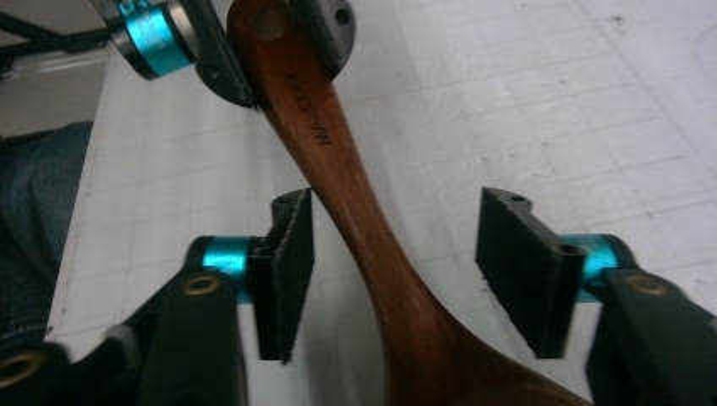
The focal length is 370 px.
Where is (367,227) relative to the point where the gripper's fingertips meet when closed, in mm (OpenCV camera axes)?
(-7, -1, -33)

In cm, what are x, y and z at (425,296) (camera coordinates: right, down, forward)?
(1.4, 2.0, 7.6)

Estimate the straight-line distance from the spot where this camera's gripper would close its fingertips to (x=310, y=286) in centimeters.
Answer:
3.8

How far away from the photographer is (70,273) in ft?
0.46

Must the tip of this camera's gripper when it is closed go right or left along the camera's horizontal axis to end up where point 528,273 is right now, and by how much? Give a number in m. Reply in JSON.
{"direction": "right", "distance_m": 0.025}

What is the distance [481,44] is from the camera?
0.581ft

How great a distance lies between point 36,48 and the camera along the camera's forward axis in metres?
1.23

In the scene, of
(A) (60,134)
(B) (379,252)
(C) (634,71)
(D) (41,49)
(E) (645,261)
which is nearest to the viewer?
(B) (379,252)

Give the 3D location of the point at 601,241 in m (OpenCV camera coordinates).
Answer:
(0.049, 0.008, 0.074)

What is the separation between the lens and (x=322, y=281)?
129 millimetres

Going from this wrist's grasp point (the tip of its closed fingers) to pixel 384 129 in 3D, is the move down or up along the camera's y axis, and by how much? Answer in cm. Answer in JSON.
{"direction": "up", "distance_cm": 3.8}

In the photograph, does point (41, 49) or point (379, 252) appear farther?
point (41, 49)

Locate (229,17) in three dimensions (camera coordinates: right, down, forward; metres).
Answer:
(-0.032, -0.045, 0.089)

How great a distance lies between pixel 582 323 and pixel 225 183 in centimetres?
13.4

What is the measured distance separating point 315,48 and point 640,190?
126 millimetres

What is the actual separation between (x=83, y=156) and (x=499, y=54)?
0.29 metres

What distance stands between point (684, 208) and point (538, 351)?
0.10 metres

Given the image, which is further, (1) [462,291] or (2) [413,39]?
(2) [413,39]

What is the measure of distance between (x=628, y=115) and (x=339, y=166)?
137mm

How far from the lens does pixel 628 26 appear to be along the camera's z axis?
0.572 feet

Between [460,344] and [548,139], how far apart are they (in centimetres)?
10.8

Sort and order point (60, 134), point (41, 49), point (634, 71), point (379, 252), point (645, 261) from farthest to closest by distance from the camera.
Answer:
point (41, 49) > point (60, 134) > point (634, 71) > point (645, 261) > point (379, 252)

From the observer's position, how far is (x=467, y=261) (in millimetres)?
127

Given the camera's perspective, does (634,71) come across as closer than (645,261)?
No

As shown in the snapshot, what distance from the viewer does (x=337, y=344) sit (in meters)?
0.12

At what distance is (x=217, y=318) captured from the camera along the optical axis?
0.06 meters

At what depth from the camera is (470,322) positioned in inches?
4.63
